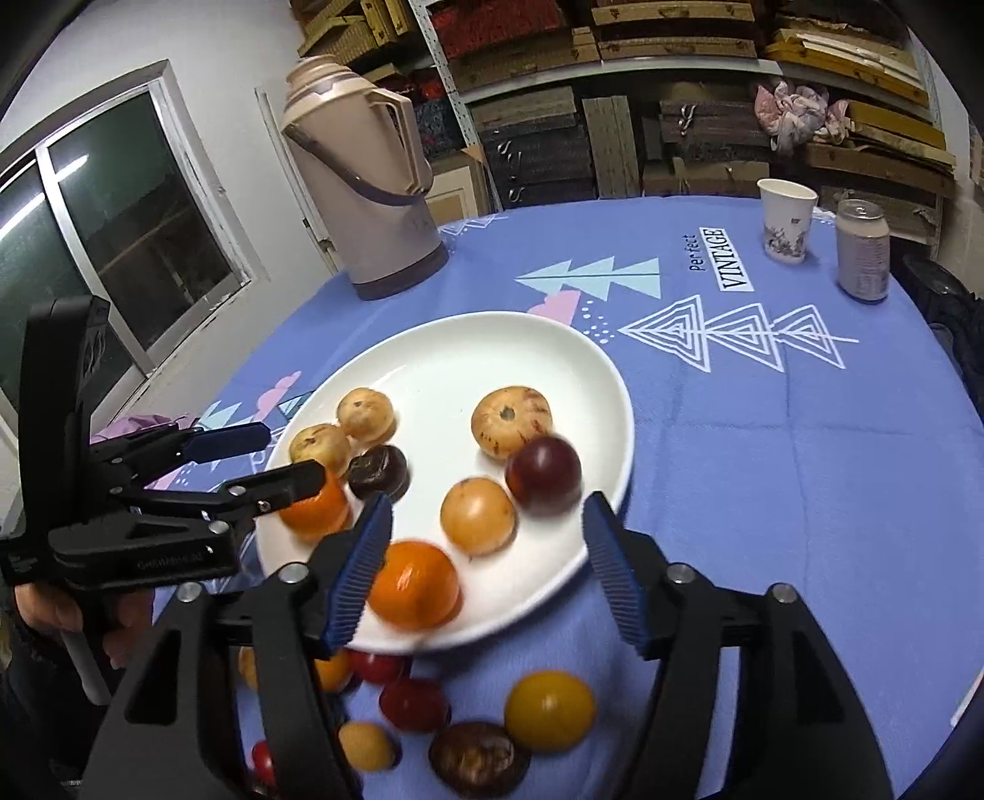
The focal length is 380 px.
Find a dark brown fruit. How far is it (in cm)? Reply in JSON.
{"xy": [545, 468], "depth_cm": 17.3}
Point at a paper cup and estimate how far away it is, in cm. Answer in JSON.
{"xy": [791, 245], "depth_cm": 28.1}
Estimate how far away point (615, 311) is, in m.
0.318
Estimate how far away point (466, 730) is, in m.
0.113
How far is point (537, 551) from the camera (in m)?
0.177
